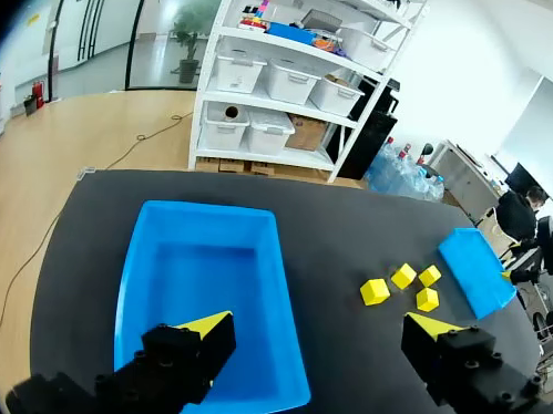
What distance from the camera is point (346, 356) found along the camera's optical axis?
0.24 metres

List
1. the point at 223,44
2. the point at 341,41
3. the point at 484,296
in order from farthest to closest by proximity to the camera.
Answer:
1. the point at 223,44
2. the point at 341,41
3. the point at 484,296

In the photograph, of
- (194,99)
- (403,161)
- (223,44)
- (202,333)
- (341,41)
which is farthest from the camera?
(194,99)

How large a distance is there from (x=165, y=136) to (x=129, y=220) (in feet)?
5.51

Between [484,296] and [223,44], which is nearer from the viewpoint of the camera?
[484,296]

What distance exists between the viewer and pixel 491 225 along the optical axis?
4.005ft

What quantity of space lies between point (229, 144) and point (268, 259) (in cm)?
135.0

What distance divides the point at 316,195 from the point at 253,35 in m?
1.10

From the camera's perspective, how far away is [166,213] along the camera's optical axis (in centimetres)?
27.0

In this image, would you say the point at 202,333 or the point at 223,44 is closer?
the point at 202,333

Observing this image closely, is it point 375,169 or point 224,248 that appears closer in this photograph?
point 224,248

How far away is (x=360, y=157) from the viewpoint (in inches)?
71.95

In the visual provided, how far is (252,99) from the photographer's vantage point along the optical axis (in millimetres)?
1280

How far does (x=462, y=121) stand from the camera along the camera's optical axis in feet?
6.50

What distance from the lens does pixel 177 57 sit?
2.10m

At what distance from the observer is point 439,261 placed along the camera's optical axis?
0.44 meters

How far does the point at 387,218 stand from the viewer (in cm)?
49.3

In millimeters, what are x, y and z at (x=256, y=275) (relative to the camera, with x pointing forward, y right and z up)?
(309, -29, -92)

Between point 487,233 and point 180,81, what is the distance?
3.42 m

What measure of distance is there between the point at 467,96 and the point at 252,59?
7.654ft

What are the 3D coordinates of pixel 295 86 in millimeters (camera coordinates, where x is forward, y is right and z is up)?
(1299, 87, 740)

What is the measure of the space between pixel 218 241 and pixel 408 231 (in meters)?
0.42

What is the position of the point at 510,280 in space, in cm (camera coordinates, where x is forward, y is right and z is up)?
(26.4, 45.0, -13.4)
